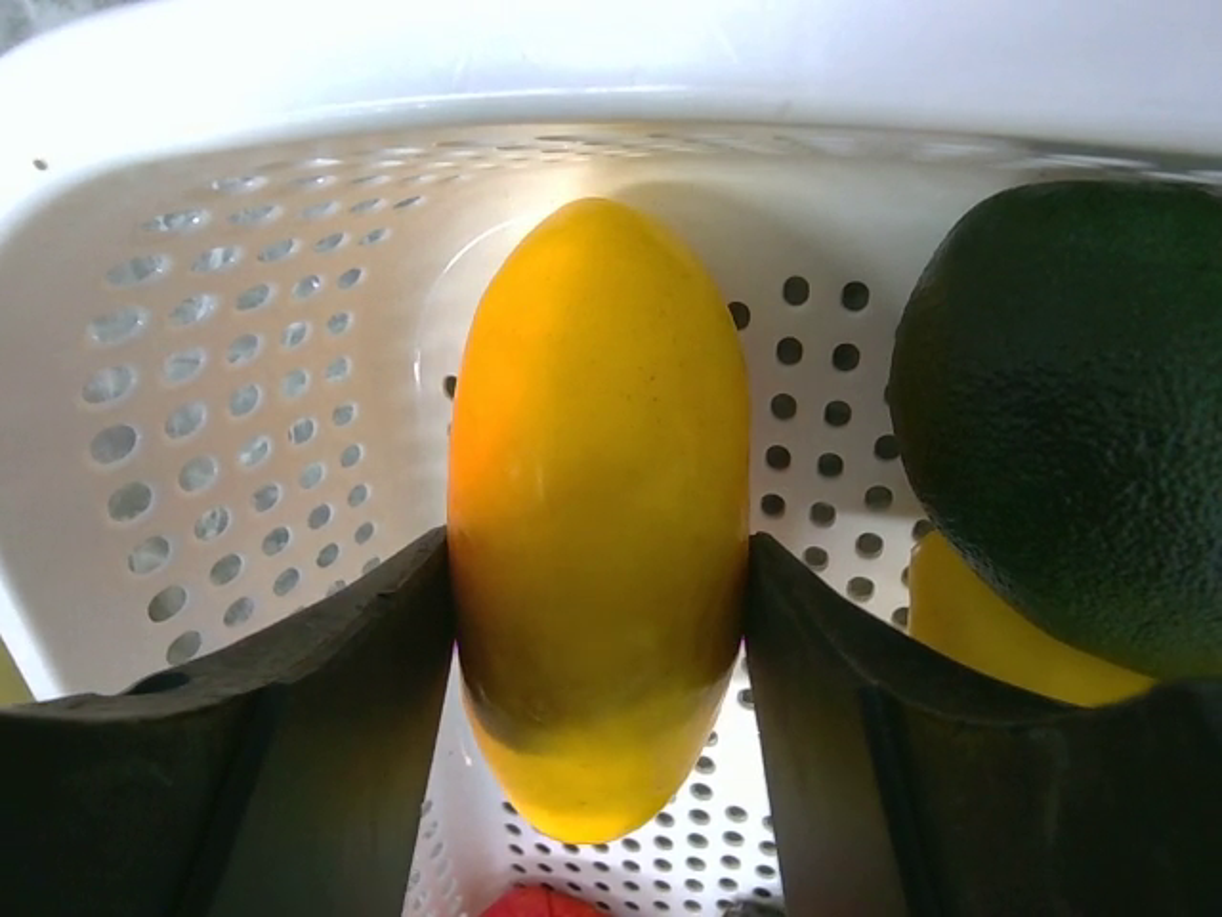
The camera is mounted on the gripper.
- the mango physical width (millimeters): 48
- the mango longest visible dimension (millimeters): 114
